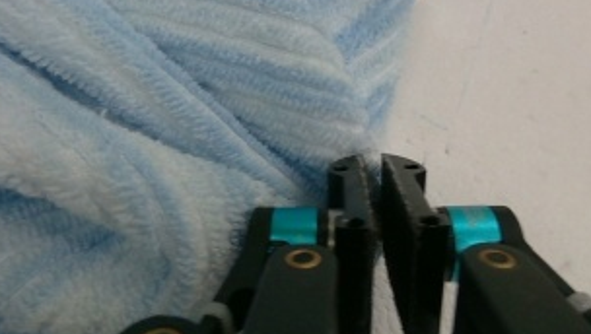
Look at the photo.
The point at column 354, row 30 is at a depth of 5.2 in.
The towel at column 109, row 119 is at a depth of 3.8 in.
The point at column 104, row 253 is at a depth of 3.5 in.
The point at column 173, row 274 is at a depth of 3.5 in.
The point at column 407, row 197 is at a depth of 3.2 in.
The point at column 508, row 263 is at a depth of 2.6 in.
